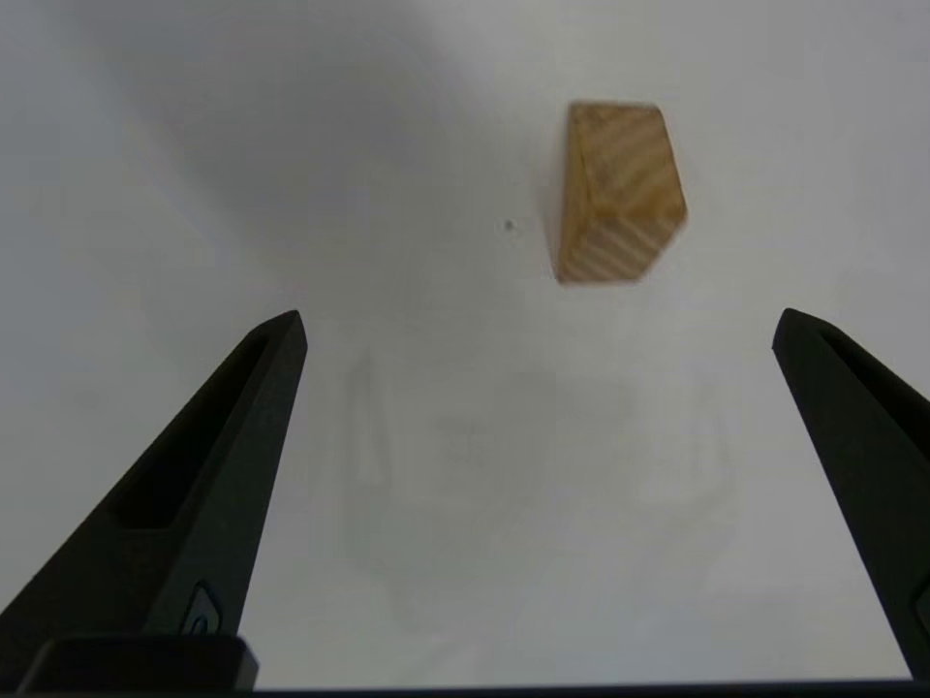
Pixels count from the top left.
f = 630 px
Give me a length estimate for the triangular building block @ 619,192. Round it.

5 centimetres

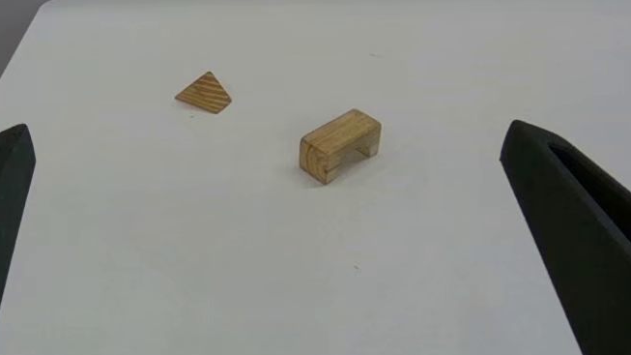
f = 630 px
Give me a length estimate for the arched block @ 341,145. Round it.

7 centimetres

